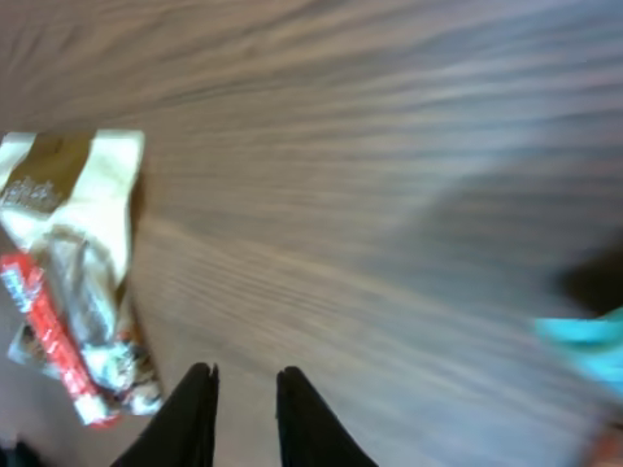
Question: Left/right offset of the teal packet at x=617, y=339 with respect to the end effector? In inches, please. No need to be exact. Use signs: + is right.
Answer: 4

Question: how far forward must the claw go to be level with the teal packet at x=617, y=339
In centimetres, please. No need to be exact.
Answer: 3

